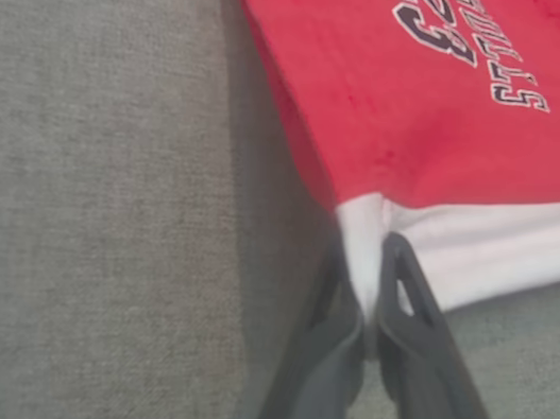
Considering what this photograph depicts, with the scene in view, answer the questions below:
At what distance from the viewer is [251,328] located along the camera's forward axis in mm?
124

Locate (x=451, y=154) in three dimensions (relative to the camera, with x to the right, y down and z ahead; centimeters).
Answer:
(4.5, -1.5, 13.5)

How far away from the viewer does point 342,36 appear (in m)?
0.14

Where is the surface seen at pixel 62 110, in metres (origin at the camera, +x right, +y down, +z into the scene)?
(-0.049, -0.022, 0.126)

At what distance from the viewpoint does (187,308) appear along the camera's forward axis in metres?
0.12

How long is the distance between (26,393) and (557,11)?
0.21m

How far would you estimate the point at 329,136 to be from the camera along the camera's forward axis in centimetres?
11.6

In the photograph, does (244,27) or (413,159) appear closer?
(413,159)

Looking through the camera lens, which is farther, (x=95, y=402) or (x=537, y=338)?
(x=537, y=338)

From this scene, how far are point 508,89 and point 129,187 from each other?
112 mm

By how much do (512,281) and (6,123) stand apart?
126 mm

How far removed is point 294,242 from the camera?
0.13 m

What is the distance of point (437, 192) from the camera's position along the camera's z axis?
0.425 ft

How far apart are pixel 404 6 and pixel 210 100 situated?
6.2 cm

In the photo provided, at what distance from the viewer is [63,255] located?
0.382 feet

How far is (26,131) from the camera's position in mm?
122

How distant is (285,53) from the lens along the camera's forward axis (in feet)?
0.42

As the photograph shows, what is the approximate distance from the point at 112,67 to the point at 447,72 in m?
0.09

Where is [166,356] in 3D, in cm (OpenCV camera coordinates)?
(-2.3, 3.0, 11.7)
